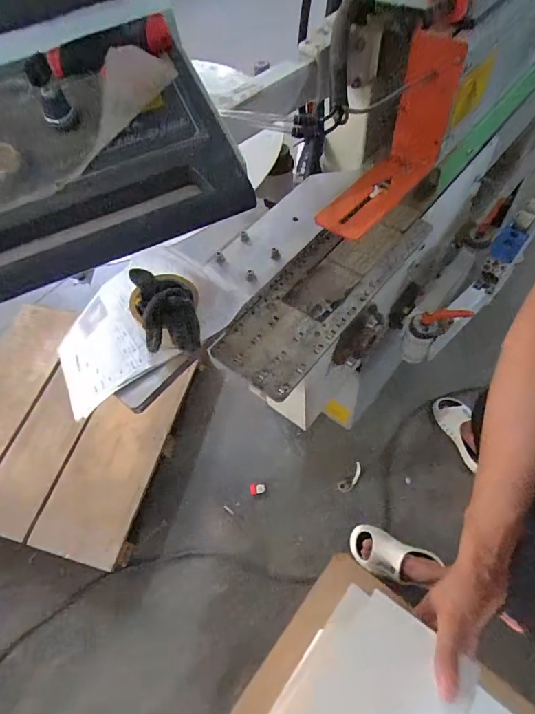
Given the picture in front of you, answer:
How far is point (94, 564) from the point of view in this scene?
124.6cm

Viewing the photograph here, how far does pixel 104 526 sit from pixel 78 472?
18.7 centimetres

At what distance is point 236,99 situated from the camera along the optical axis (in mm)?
631

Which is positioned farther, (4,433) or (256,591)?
(4,433)

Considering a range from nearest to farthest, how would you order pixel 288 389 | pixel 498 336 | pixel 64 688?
1. pixel 288 389
2. pixel 64 688
3. pixel 498 336

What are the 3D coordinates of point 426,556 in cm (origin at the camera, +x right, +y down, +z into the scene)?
(44.0, 55.2, 117.1)

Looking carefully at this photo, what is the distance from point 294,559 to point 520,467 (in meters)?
0.996

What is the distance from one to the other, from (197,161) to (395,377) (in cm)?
118.9

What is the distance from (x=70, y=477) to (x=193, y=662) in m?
0.641

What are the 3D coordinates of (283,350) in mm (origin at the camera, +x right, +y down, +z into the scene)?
(24, -10, 640)

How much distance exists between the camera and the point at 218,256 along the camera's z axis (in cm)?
69.6

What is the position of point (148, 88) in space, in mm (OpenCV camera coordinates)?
(-124, -281, 444)

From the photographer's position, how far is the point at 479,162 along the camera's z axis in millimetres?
871

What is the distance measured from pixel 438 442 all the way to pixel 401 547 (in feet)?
1.226

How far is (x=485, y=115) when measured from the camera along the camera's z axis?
76.7 cm

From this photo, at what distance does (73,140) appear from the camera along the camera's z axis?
400 mm

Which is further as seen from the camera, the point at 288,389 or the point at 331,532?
the point at 331,532

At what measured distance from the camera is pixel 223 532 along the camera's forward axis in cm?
133.1

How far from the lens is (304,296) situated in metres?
0.681

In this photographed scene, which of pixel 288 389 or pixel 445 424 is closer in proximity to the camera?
pixel 288 389

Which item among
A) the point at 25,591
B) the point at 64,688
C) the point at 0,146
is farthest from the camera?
the point at 25,591

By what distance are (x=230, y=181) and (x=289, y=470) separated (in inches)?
44.57

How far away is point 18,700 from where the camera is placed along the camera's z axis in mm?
1092
